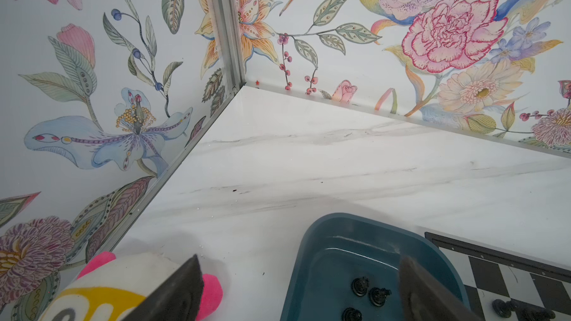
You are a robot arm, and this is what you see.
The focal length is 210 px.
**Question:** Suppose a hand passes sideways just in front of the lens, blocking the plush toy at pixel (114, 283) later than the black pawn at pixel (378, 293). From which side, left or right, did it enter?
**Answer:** Right.

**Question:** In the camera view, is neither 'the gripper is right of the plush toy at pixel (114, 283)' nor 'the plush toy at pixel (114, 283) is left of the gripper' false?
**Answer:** Yes.

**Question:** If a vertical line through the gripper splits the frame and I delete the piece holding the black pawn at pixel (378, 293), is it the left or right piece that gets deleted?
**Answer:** Right.

